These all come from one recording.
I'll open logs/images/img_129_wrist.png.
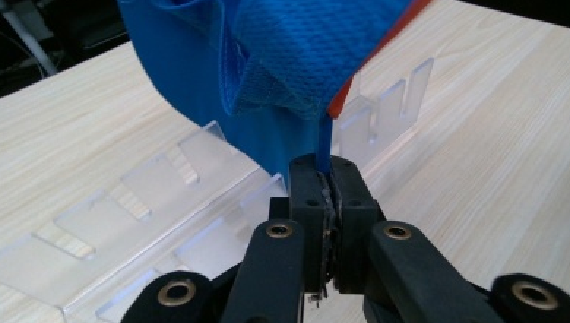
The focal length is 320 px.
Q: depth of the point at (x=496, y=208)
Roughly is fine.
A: Approx. 221 mm
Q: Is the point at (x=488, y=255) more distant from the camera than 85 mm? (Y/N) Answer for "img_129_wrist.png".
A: Y
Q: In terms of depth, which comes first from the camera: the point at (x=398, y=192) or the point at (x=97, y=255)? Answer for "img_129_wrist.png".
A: The point at (x=97, y=255)
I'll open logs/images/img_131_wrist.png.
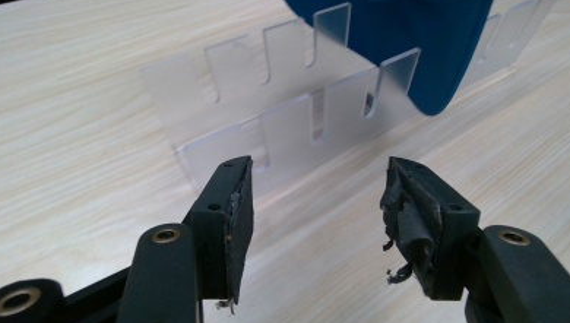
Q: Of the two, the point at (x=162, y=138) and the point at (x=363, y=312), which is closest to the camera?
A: The point at (x=363, y=312)
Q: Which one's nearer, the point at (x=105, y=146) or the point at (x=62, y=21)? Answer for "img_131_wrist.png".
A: The point at (x=105, y=146)
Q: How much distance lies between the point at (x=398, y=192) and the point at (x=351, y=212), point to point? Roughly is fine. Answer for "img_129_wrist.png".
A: Approx. 174 mm
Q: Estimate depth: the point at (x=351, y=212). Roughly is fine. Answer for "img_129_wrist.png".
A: Approx. 80 mm
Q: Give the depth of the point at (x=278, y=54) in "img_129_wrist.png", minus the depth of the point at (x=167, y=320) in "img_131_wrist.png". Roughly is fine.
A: 36 mm
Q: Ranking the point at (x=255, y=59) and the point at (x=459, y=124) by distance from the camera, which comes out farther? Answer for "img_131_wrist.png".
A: The point at (x=459, y=124)
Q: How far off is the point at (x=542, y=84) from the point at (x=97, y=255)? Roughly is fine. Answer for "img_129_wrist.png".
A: Approx. 411 mm
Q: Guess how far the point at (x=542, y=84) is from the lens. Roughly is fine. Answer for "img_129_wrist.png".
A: Approx. 305 mm
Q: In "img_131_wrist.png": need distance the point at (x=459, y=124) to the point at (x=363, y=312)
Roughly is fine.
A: Approx. 162 mm
